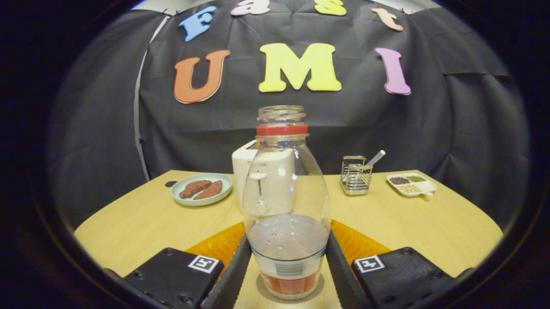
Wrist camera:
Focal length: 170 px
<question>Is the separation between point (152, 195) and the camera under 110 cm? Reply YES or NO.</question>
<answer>YES</answer>
